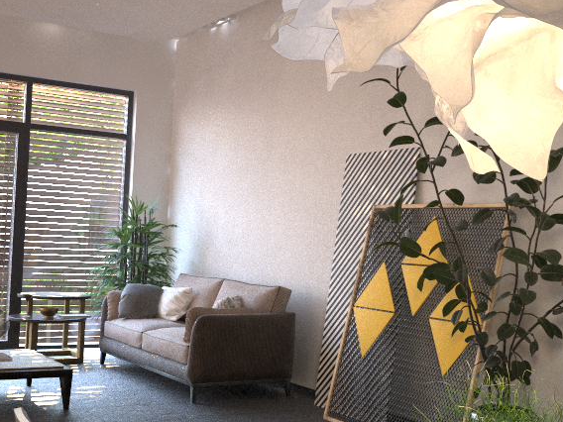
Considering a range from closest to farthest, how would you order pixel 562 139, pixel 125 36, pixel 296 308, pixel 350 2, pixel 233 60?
1. pixel 350 2
2. pixel 562 139
3. pixel 296 308
4. pixel 233 60
5. pixel 125 36

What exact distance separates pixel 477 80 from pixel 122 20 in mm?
7804

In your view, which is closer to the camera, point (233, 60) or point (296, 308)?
point (296, 308)

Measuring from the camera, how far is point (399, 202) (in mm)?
5399

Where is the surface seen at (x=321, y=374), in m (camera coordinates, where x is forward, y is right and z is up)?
(6.92, 0.32, -1.30)

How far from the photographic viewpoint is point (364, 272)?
664cm

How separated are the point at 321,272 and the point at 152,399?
5.56ft

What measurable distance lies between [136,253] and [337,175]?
9.34ft

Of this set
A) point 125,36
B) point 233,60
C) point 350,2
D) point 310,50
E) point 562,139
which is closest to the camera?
point 350,2

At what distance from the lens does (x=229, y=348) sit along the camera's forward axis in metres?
6.97

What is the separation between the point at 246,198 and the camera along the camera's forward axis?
8.64 meters

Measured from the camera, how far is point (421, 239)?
602 cm

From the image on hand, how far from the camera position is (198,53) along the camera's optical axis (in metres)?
9.84

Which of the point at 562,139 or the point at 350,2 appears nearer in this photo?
the point at 350,2

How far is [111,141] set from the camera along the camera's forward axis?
1021cm

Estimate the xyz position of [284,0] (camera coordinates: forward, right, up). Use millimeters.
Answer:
(1836, 9, 436)

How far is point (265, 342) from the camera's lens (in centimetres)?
713

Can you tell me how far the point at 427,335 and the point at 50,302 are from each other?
5178 mm

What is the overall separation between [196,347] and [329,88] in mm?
5131

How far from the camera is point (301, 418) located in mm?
6406

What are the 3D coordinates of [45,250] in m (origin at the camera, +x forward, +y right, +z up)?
(9.85, -2.55, -0.43)

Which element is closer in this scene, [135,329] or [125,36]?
[135,329]

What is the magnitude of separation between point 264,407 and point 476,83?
5439 millimetres
